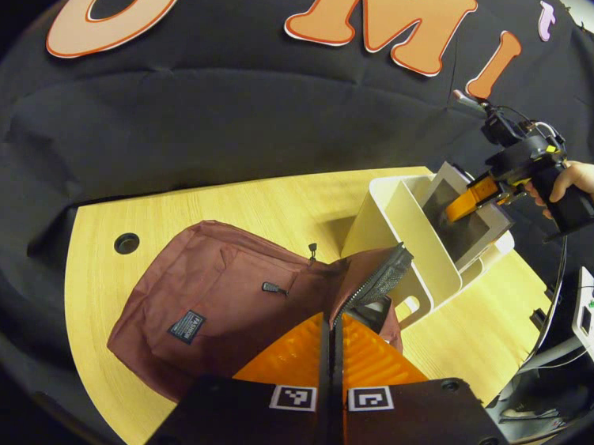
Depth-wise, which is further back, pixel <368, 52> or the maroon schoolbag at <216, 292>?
pixel <368, 52>

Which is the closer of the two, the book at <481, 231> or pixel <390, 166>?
the book at <481, 231>

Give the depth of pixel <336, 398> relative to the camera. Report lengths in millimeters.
66 mm

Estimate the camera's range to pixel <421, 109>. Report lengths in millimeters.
521 mm

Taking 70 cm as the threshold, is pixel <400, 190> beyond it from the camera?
no

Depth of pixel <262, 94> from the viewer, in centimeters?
36.5 cm

